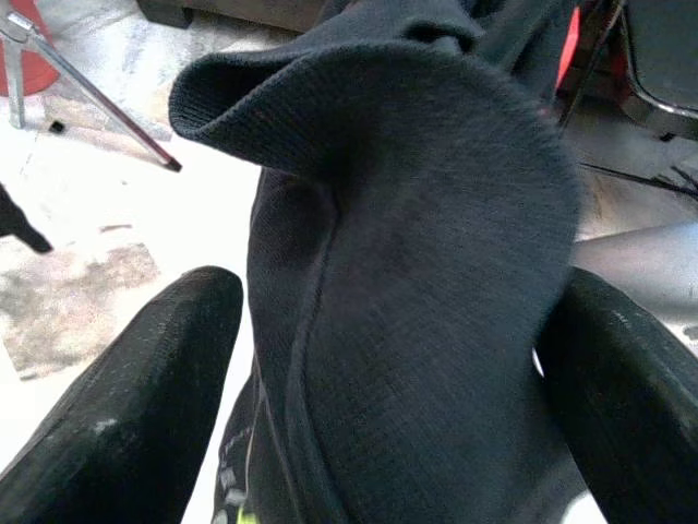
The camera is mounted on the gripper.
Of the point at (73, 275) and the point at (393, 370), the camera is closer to the point at (393, 370).
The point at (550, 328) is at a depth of 3 inches.
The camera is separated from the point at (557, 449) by 3 inches.
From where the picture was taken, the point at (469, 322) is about 3 inches away.
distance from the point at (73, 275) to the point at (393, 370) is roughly 39 inches
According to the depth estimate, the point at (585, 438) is 3 inches from the camera.
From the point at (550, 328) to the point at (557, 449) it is 1 inch.
